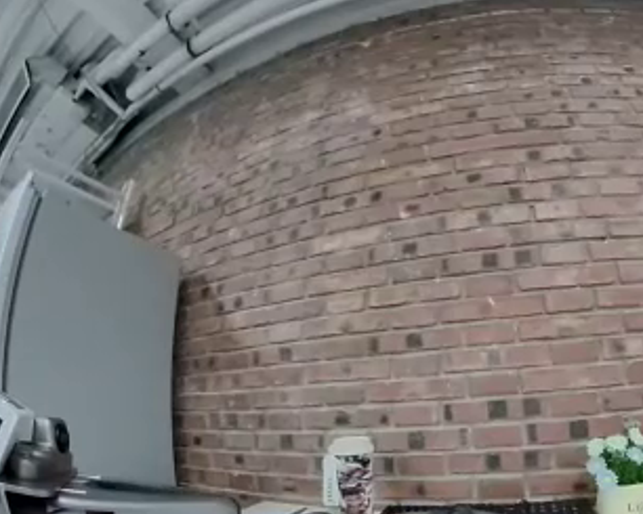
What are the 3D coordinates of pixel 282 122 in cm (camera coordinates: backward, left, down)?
(-125.1, 15.8, -49.0)

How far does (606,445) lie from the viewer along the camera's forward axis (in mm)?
290

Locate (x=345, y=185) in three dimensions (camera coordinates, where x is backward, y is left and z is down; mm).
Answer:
(-964, -63, -206)

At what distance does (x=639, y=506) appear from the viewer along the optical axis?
21.5 centimetres

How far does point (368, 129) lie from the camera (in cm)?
101.7

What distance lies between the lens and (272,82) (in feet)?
4.69

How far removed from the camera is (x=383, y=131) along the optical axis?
98.3 cm

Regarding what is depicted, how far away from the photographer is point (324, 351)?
0.80 m

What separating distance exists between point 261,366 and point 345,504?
46.0cm

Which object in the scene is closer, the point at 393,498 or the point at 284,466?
the point at 393,498

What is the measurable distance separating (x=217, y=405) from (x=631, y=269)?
116.6 cm

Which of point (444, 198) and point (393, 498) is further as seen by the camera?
point (444, 198)

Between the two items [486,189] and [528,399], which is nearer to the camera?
[528,399]

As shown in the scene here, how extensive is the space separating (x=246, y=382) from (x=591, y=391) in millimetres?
885

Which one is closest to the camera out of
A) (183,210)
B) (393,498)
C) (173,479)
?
(393,498)

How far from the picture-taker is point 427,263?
2.424 feet

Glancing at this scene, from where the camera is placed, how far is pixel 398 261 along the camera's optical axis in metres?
0.78

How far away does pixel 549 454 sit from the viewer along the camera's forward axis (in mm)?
430

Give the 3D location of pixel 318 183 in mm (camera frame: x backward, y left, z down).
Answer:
(-1023, 14, -220)

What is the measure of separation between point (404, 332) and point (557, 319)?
1.152ft

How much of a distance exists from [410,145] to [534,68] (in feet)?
1.57

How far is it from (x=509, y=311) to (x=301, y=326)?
0.53 metres

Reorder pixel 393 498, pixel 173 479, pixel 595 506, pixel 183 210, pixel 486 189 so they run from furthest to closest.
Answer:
pixel 183 210 > pixel 173 479 > pixel 486 189 > pixel 393 498 > pixel 595 506
